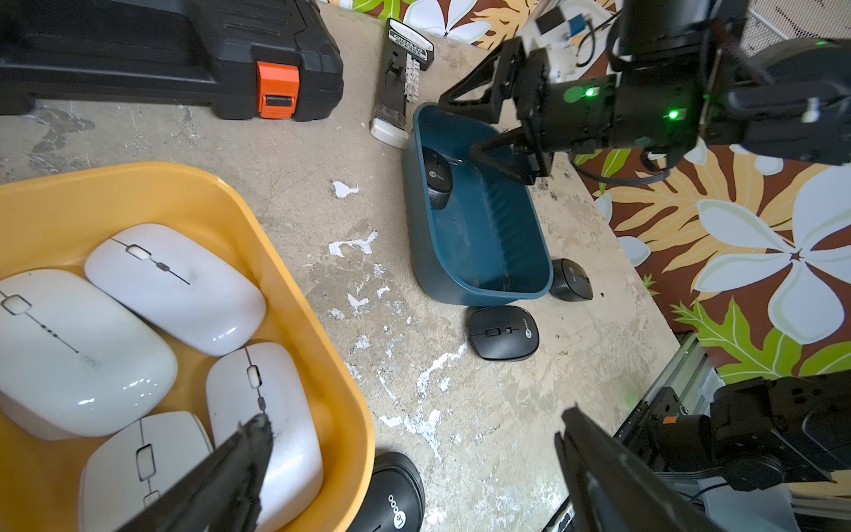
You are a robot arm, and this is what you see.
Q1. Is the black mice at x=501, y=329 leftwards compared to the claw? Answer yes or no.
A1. No.

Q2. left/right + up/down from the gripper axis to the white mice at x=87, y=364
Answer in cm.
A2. 18.6 cm left, 3.4 cm down.

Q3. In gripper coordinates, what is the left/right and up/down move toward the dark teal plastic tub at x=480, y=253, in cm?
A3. 7.7 cm right, 8.5 cm down.

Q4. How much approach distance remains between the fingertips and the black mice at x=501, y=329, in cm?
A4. 20.1 cm.

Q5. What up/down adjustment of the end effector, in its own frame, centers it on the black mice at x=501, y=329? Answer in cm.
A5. 12.6 cm down.

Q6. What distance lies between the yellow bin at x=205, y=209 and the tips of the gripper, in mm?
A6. 230 mm.

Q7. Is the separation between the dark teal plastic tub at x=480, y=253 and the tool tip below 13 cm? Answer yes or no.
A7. No.

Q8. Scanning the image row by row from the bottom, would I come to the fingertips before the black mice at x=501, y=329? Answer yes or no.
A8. Yes.

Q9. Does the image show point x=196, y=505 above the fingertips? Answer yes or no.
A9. No.

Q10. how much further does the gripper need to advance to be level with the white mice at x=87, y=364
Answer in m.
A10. 0.060 m.

